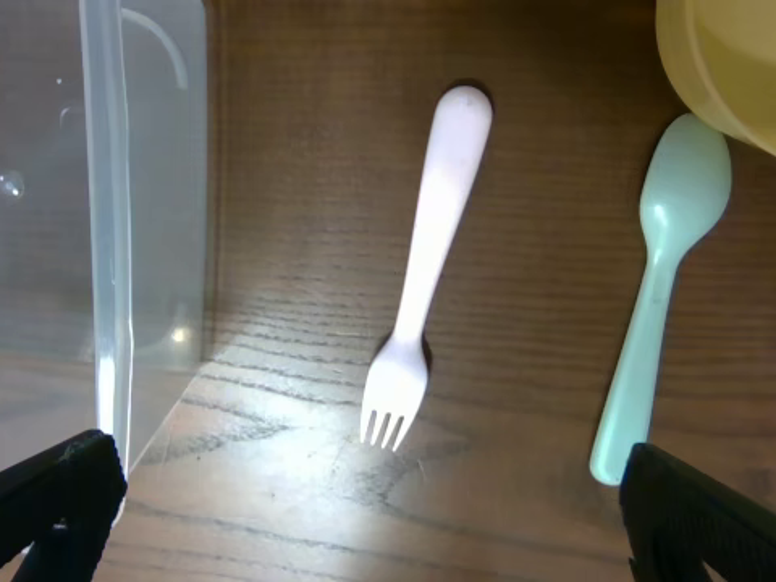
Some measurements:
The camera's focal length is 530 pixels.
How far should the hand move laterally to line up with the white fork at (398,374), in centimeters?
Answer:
right by 1.4 cm
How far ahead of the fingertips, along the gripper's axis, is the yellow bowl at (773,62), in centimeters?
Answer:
about 14.0 cm
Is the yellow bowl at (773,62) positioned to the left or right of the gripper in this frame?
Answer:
right
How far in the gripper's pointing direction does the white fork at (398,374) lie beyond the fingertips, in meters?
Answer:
about 0.117 m
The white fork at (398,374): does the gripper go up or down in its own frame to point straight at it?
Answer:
down
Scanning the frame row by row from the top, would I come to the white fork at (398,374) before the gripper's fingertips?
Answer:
yes
